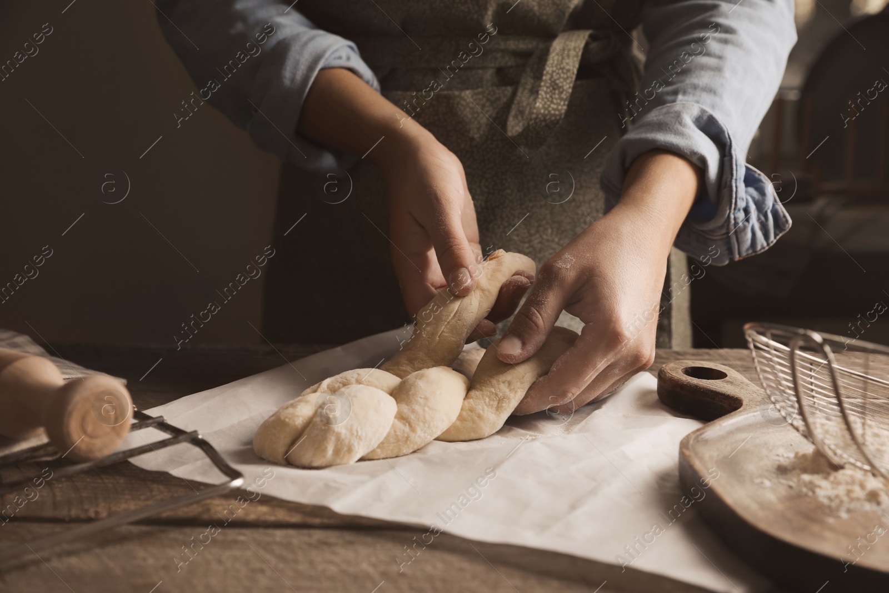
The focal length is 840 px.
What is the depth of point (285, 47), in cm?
78.6
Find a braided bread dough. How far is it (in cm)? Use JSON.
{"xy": [413, 388], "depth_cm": 60.5}
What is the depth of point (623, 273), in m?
0.623
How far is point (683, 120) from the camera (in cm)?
70.5
